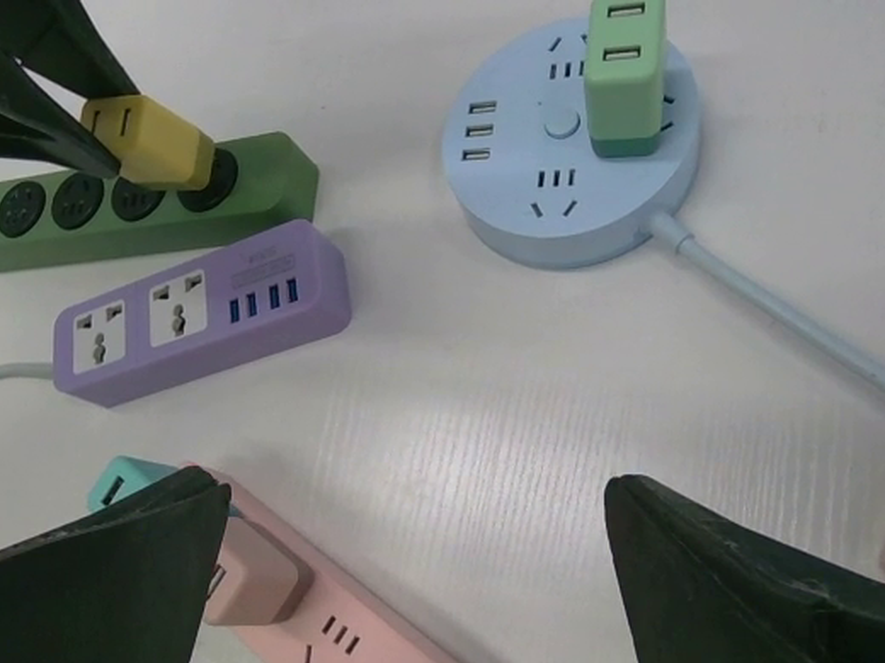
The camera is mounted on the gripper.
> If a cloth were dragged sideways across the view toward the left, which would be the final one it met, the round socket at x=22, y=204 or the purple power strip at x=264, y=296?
the round socket
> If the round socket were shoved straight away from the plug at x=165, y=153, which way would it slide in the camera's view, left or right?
left
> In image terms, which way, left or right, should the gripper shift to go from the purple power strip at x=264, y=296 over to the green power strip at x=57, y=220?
left
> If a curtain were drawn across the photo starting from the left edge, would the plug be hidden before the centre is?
yes
